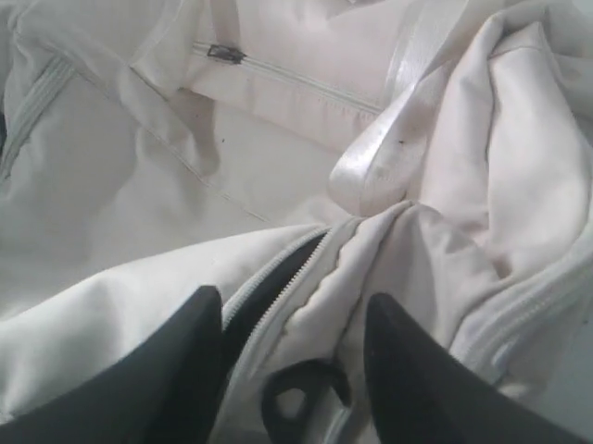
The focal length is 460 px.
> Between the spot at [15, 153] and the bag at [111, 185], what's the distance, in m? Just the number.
0.077
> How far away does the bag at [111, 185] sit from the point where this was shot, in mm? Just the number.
378
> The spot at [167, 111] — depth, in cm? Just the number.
38.2
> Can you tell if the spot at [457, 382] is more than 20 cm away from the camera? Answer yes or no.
no
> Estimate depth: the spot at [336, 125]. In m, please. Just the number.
0.311
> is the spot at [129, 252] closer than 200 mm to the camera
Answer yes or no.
no
